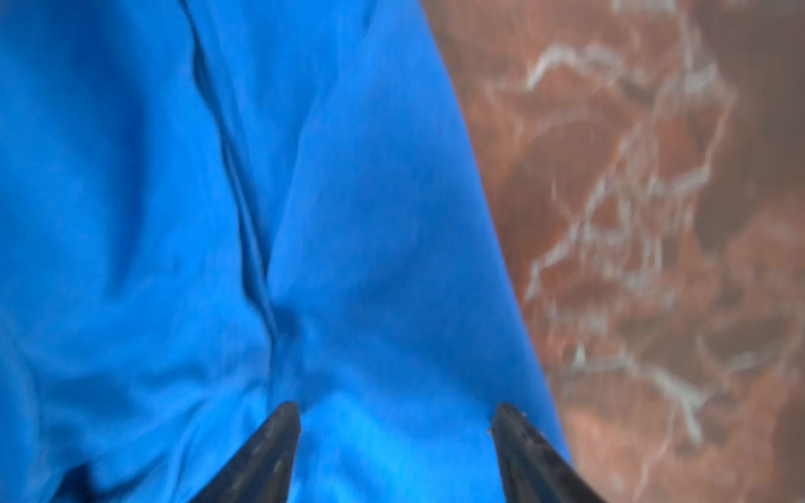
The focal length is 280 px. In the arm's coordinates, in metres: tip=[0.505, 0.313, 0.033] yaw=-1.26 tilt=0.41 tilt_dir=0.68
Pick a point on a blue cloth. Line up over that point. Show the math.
Blue cloth: at (250, 252)
Spot straight below the gripper: (393, 397)
Error right in the image: about -0.052 m
Error up in the image: about 0.049 m
Image right, in the arm's axes = (cos(yaw), sin(yaw)) = (cos(-1.26), sin(-1.26)) = (0.306, -0.952)
Image up, in the arm's axes = (-sin(yaw), cos(yaw)) = (0.952, 0.306)
Move = error right * image right + error up * image up = -0.052 * (0.306, -0.952) + 0.049 * (0.952, 0.306) = (0.031, 0.064) m
Goal = tip + move = (0.505, 0.313) + (0.031, 0.064) = (0.536, 0.377) m
Distance to move = sqrt(0.031^2 + 0.064^2) = 0.071 m
Lined up to begin with (within 0.02 m)? 0.071 >= 0.02, so no
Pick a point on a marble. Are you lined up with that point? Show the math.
Marble: at (633, 107)
Spot straight below the gripper: (393, 397)
Error right in the image: about 0.076 m
Error up in the image: about 0.094 m
Image right, in the arm's axes = (cos(yaw), sin(yaw)) = (cos(-1.26), sin(-1.26)) = (0.306, -0.952)
Image up, in the arm's axes = (-sin(yaw), cos(yaw)) = (0.952, 0.306)
Move = error right * image right + error up * image up = 0.076 * (0.306, -0.952) + 0.094 * (0.952, 0.306) = (0.113, -0.044) m
Goal = tip + move = (0.505, 0.313) + (0.113, -0.044) = (0.618, 0.269) m
Distance to move = sqrt(0.113^2 + (-0.044)^2) = 0.121 m
Lined up (within 0.02 m)? 0.121 >= 0.02, so no
